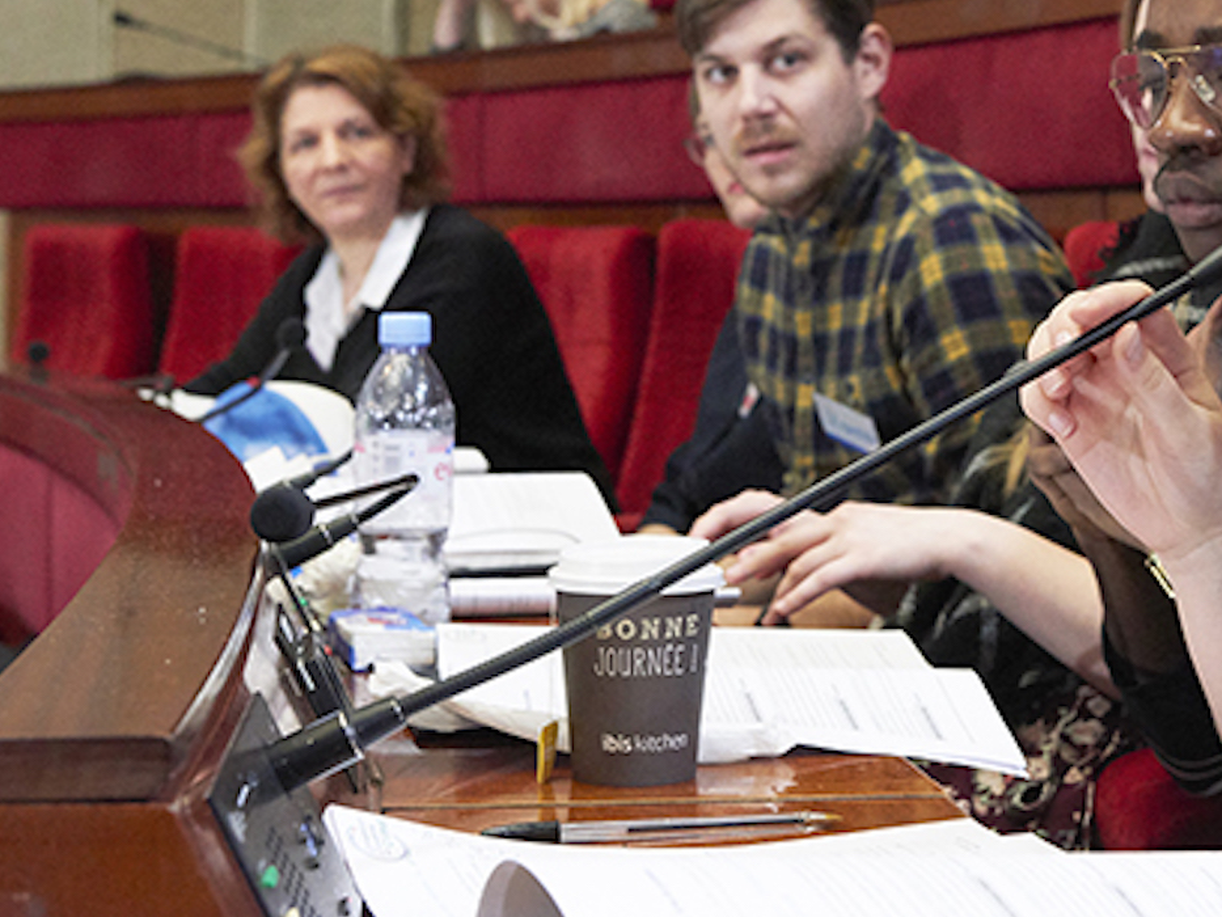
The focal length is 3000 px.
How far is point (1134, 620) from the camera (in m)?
1.554
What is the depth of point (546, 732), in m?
1.329
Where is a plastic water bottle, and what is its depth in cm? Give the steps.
Position in the image: (402, 451)
Edges: (405, 313), (409, 612)
Size in pixels = √((409 − 405)² + (612 − 313)²) = 299 px
Actual size ≈ 18.3 cm
Distance from the camera = focal length × actual size ÷ size in pixels = 3000 × 18.3 ÷ 299 = 183.6 cm
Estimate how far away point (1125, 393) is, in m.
1.305
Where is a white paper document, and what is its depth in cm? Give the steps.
Position in the image: (773, 694)
Edges: (443, 670), (1003, 719)
Size in pixels = √((1003 − 443)² + (719 − 670)²) = 562 px
Actual size ≈ 26.9 cm
Distance from the camera = focal length × actual size ÷ size in pixels = 3000 × 26.9 ÷ 562 = 143.6 cm
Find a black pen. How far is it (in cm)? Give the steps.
Position in the image: (663, 828)
Edges: (482, 832), (834, 816)
Size in pixels = √((834 − 482)² + (832 − 816)²) = 352 px
Actual size ≈ 14.4 cm
Distance from the camera = focal length × actual size ÷ size in pixels = 3000 × 14.4 ÷ 352 = 122.7 cm
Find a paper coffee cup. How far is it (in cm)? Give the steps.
Position in the image: (635, 660)
Edges: (635, 535), (635, 786)
Size in pixels = 786 − 535 = 251 px
Actual size ≈ 10.9 cm
Distance from the camera = focal length × actual size ÷ size in pixels = 3000 × 10.9 ÷ 251 = 130.3 cm
